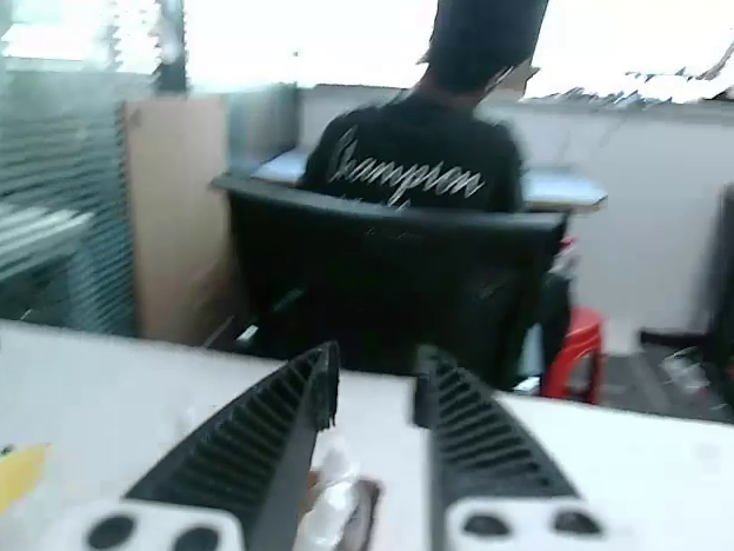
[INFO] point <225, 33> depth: 1.47 metres.
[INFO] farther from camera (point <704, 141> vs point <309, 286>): Point <704, 141>.
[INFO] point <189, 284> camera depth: 1.48 metres.
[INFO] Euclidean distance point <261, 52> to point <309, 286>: 1.18 metres.
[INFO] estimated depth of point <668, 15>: 1.83 metres.
